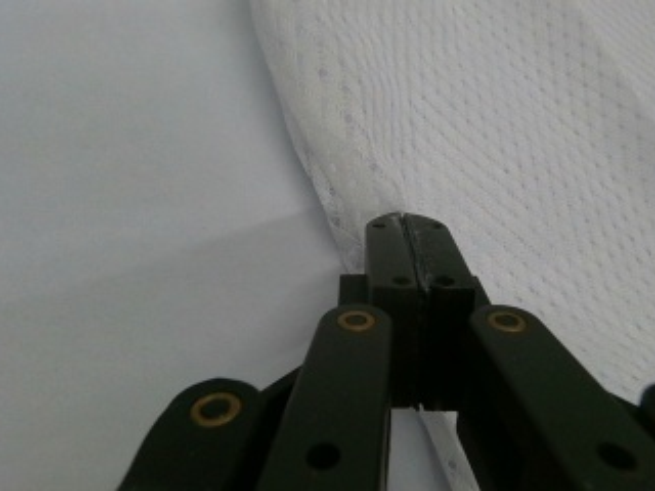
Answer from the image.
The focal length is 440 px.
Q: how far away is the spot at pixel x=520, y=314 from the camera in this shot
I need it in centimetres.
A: 7.2
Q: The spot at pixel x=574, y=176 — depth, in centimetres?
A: 15.8
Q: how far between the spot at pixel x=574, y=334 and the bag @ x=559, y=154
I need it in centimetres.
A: 6.8
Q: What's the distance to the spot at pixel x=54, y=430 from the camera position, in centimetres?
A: 9.6
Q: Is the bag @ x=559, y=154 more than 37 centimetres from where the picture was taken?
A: No.
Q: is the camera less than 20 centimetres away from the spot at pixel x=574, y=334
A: Yes.
